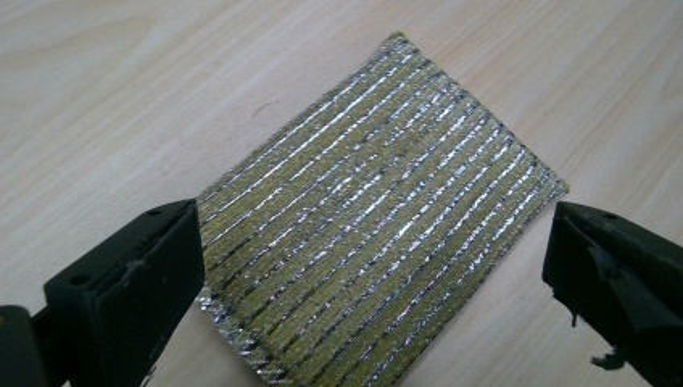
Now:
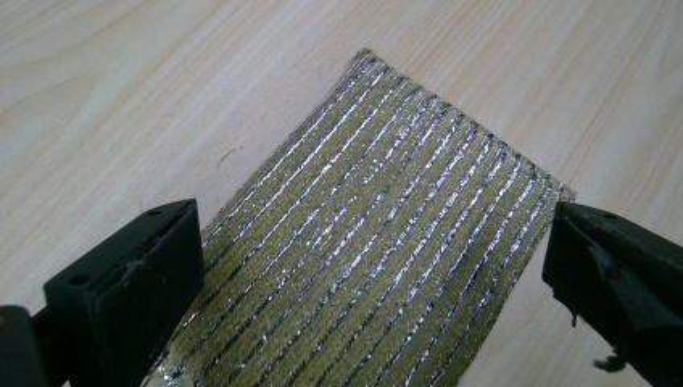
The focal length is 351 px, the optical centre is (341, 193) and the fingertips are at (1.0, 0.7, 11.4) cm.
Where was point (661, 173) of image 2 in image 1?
[650, 183]
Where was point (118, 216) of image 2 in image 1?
[159, 146]
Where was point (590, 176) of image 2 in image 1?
[586, 176]
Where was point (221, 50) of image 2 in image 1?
[269, 14]
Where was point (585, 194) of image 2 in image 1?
[579, 191]
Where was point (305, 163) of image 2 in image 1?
[334, 120]
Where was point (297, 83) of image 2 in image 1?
[334, 53]
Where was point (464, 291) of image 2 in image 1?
[460, 250]
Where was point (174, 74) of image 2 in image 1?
[224, 29]
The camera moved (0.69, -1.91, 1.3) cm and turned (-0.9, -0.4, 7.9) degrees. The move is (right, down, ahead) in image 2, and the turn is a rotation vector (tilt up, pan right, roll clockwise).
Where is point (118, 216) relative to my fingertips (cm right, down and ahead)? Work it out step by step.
Match in image 1: (159, 146)
Lens distortion: small
With the camera's turn undone = (159, 146) rotated by (0.9, 0.4, -7.9) degrees = (157, 166)
Shift in y = 166 - 216 = -50 px
Pixels from centre = 166 - 193 = -27 px
Depth = (focal length × move down - pixels from centre × move ahead) / shift = (351 × (-1.91) - (-27) × 1.3) / (-50) = (-670.41 - (-35.1)) / (-50) = -635.31 / (-50) = 12.7 cm
Right of the camera = (x - centre x) × depth / focal length = (118 - 341) × 12.7 / 351 = -8.1 cm
Down from the camera = (y - centre y) × depth / focal length = (216 - 193) × 12.7 / 351 = 0.8 cm
From the fingertips = (right, down, depth) - fingertips = (-8.1, 0.8, 12.7) - (1.0, 0.7, 11.4) = (-9.1, 0.1, 1.3) cm
Between the fingers? no
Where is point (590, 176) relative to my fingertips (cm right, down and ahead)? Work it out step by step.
Match in image 1: (586, 176)
Lens distortion: small
With the camera's turn undone = (586, 176) rotated by (0.9, 0.4, -7.9) degrees = (585, 136)
Shift in y = 136 - 176 = -40 px
Pixels from centre = 136 - 193 = -57 px
Depth = (focal length × move down - pixels from centre × move ahead) / shift = (351 × (-1.91) - (-57) × 1.3) / (-40) = (-670.41 - (-74.1)) / (-40) = -596.31 / (-40) = 14.9 cm
Right of the camera = (x - centre x) × depth / focal length = (590 - 341) × 14.9 / 351 = 10.6 cm
Down from the camera = (y - centre y) × depth / focal length = (176 - 193) × 14.9 / 351 = -0.7 cm
From the fingertips = (right, down, depth) - fingertips = (10.6, -0.7, 14.9) - (1.0, 0.7, 11.4) = (9.6, -1.4, 3.5) cm
Between the fingers? no
